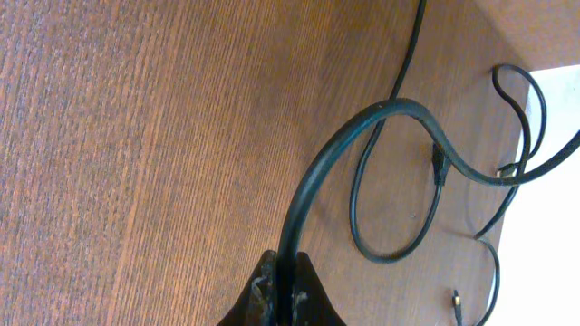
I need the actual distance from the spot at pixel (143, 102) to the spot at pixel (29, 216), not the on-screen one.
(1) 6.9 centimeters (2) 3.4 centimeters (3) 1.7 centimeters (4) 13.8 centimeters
1
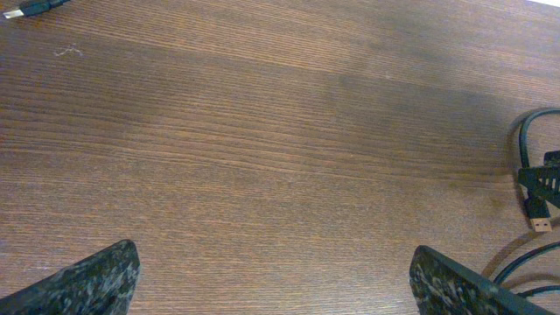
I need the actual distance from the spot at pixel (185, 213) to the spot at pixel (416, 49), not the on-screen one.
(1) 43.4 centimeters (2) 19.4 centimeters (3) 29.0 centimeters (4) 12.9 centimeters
3
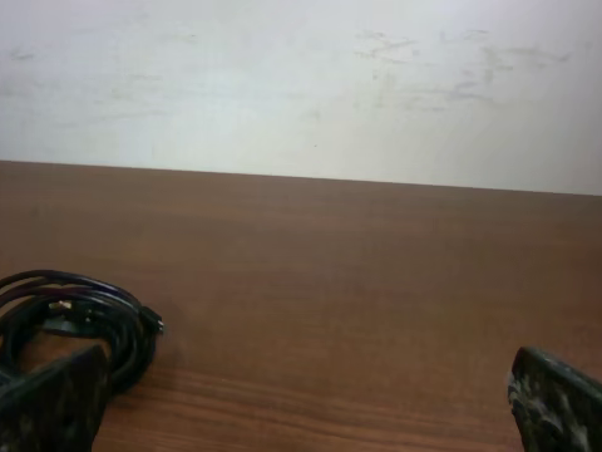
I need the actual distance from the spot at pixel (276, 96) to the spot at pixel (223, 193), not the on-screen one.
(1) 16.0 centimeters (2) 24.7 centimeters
1
